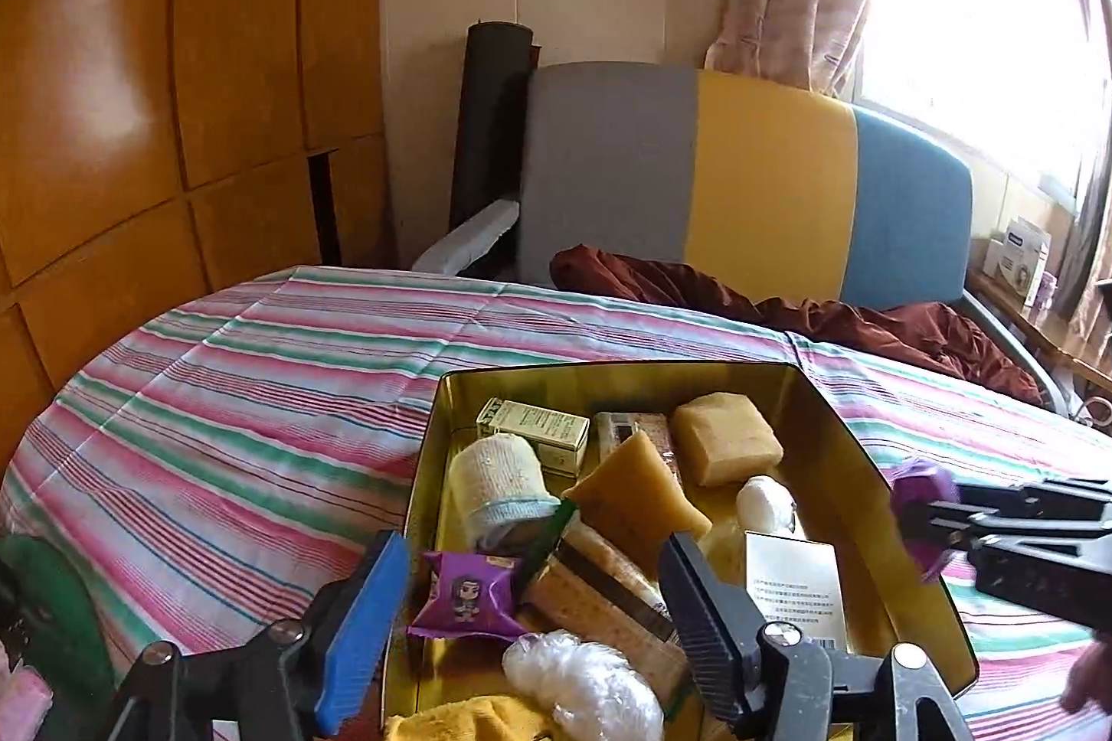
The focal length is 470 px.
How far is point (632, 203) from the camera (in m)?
0.912
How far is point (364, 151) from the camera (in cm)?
110.0
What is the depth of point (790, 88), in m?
0.741
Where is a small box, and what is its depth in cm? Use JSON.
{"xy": [557, 435], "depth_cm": 29.6}
